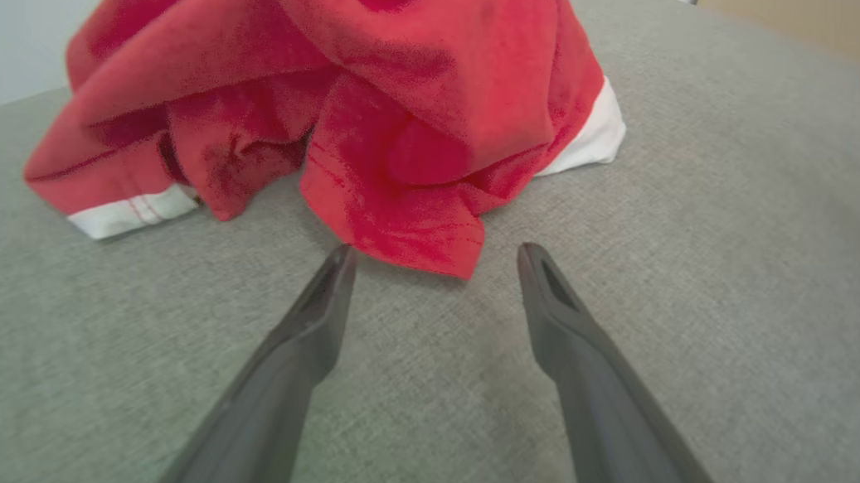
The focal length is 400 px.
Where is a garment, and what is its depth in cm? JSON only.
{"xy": [362, 59], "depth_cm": 9.7}
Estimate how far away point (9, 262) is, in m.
0.131
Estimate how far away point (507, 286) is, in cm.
13.7
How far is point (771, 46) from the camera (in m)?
0.333
